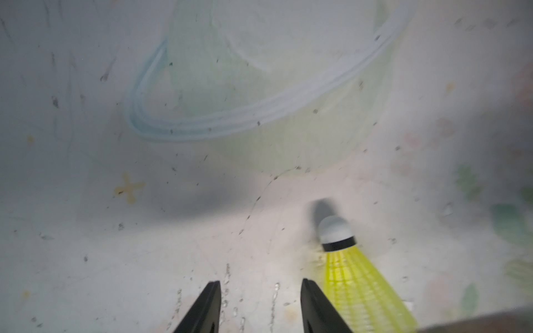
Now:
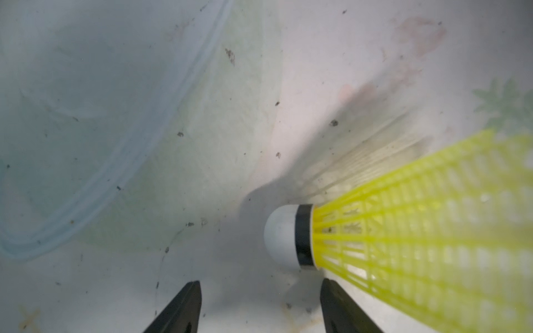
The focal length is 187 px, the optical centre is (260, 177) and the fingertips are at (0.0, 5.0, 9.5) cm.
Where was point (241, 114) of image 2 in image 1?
[354, 119]
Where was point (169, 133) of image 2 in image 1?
[308, 107]
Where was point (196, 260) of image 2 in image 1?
[293, 192]
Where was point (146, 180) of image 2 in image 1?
[281, 127]
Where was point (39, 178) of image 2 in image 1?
[197, 87]
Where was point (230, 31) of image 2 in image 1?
[366, 72]
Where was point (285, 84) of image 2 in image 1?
[382, 116]
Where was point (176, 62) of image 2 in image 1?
[330, 70]
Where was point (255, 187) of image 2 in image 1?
[346, 163]
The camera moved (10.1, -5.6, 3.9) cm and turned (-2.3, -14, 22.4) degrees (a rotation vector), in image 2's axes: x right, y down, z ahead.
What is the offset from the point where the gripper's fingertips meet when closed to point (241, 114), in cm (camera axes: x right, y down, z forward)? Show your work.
Same point in image 1: (354, 119)
Lens distortion: small
With the camera's turn undone = (354, 119) rotated by (2.3, 14, -22.4) degrees = (383, 54)
Shift in x = 383 − 241 = 142 px
Pixels from centre = 383 − 260 = 123 px
Depth = (focal length × move right − pixels from centre × move ahead) ÷ shift = (187 × 10.1 − 123 × 3.9) ÷ 142 = (1888.7 − 479.7) ÷ 142 = 1409 ÷ 142 = 9.9 cm
Right of the camera ≈ -1.0 cm
Down from the camera ≈ -3.1 cm
From the fingertips = (right, down, depth) − fingertips = (-1.0, -3.1, 9.9) − (0.0, 5.0, 9.5) = (-1.0, -8.1, 0.4) cm
Between the fingers? no
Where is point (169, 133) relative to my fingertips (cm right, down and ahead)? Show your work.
Same point in image 1: (308, 107)
Lens distortion: small
With the camera's turn undone = (308, 107) rotated by (2.3, 14, -22.4) degrees = (325, 69)
Shift in x = 325 − 169 = 156 px
Pixels from centre = 325 − 260 = 65 px
Depth = (focal length × move right − pixels from centre × move ahead) ÷ shift = (187 × 10.1 − 65 × 3.9) ÷ 156 = (1888.7 − 253.5) ÷ 156 = 1635.2 ÷ 156 = 10.5 cm
Right of the camera ≈ -5.1 cm
Down from the camera ≈ -2.3 cm
From the fingertips = (right, down, depth) − fingertips = (-5.1, -2.3, 10.5) − (0.0, 5.0, 9.5) = (-5.1, -7.3, 1.0) cm
Between the fingers? no
